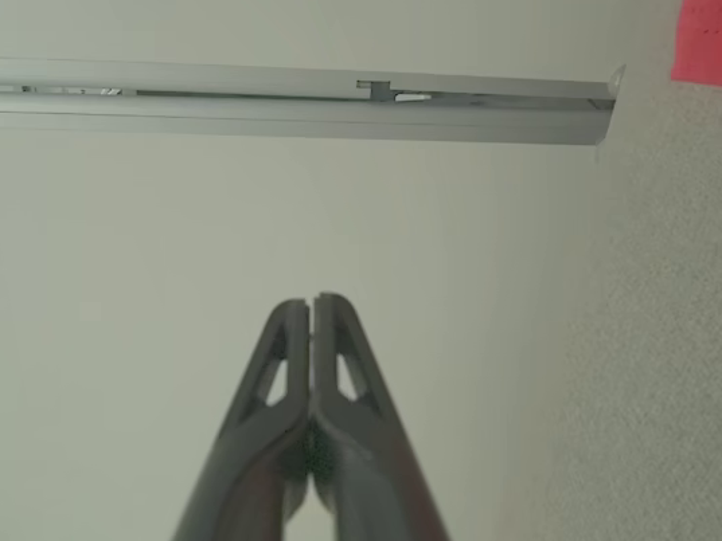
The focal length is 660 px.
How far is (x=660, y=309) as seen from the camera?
12.45 inches

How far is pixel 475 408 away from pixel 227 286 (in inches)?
15.15

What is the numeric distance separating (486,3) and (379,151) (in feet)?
0.60

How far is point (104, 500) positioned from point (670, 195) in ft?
3.30

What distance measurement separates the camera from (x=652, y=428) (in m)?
0.32

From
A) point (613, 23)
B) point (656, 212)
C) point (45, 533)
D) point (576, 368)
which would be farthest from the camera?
point (45, 533)

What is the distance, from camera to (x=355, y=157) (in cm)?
73.8

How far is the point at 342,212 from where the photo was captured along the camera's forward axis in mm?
773

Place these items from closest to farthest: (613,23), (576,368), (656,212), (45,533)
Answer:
(656,212)
(576,368)
(613,23)
(45,533)

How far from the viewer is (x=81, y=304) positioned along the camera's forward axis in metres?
0.83

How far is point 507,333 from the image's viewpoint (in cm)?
87.0

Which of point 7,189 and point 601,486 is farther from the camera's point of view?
point 7,189

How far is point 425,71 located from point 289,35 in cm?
14.5

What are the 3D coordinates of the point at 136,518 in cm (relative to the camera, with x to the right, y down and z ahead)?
(-37.1, 40.7, 107.2)

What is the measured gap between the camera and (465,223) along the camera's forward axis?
783 millimetres

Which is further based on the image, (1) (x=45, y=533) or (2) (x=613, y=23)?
(1) (x=45, y=533)

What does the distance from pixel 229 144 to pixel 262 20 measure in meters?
0.14

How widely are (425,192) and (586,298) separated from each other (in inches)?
14.51

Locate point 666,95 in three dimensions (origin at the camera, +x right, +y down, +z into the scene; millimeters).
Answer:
(144, -84, 325)

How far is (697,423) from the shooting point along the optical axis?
0.917 feet

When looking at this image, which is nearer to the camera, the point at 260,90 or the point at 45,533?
the point at 260,90

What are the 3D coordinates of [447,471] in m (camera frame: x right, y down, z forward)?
(0.123, 0.296, 1.003)

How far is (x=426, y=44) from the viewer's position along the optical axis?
67.9cm
